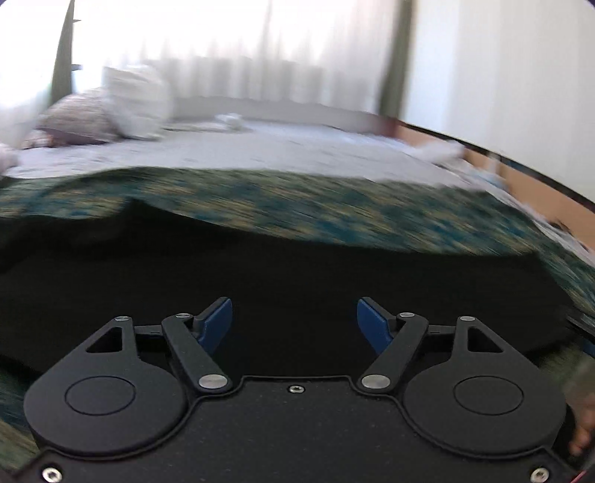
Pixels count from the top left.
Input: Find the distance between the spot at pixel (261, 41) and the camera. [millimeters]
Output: About 1373 mm
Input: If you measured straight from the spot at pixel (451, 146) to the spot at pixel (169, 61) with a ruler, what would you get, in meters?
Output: About 1.634 m
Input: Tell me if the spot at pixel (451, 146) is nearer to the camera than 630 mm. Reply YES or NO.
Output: NO
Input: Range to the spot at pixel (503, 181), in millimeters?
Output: About 849 mm
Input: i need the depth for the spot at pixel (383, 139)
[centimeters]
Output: About 153.6 cm
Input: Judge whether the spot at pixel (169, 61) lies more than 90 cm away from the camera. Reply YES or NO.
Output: YES
